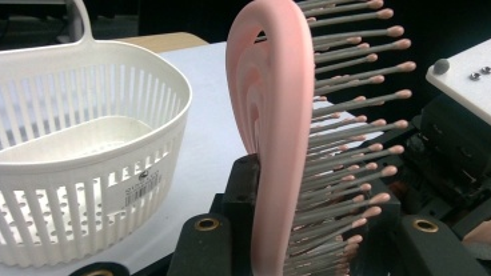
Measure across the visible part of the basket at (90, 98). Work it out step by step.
True size ≈ 16.7 cm
Edge pixels: (90, 24), (90, 254)
Size in the image = 254 − 24 = 230 px
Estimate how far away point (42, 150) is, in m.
0.227
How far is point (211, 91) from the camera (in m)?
0.435
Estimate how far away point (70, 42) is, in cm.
162.2
